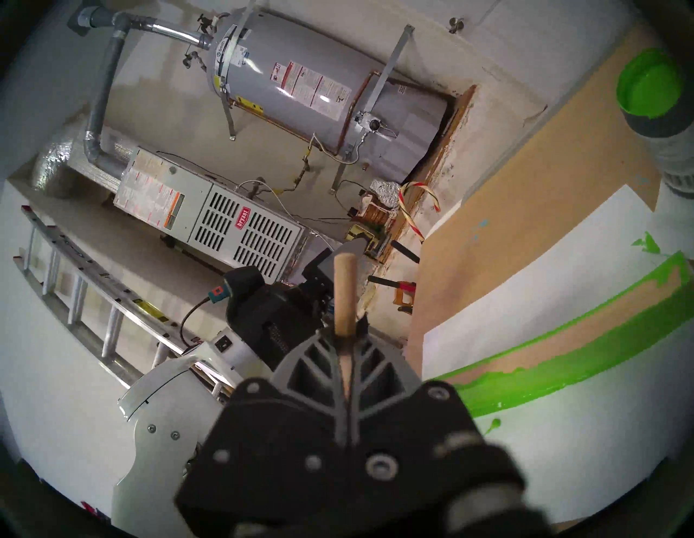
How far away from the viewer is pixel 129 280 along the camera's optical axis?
128.0 centimetres

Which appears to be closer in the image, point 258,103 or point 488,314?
point 488,314

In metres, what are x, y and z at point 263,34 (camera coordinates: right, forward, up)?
(-0.458, 1.314, 1.309)

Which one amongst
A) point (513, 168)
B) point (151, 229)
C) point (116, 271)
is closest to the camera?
point (513, 168)

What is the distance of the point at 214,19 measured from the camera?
4.691 ft

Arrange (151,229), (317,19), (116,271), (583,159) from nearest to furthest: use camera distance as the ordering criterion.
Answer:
(583,159) < (116,271) < (317,19) < (151,229)

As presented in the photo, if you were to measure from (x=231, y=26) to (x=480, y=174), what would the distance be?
1662mm

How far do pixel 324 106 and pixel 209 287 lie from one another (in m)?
1.309

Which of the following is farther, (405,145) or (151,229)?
(151,229)

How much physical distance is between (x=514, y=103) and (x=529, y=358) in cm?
170.4

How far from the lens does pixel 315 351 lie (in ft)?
0.344

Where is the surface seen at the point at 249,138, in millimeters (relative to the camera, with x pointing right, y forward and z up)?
(-731, 1964, 967)

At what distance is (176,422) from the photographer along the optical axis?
0.603 ft

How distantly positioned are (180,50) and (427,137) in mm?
2088

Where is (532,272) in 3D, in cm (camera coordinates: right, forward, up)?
(18.0, 23.4, -1.0)

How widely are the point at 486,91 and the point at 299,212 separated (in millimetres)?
1472

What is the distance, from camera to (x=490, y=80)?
125.9cm

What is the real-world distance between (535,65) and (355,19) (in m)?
0.981

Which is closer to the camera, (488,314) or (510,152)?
(488,314)

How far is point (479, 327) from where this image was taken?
0.266 meters

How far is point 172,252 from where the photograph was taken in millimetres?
1841

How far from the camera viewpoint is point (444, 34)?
112.7cm

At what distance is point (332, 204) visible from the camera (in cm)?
209.7
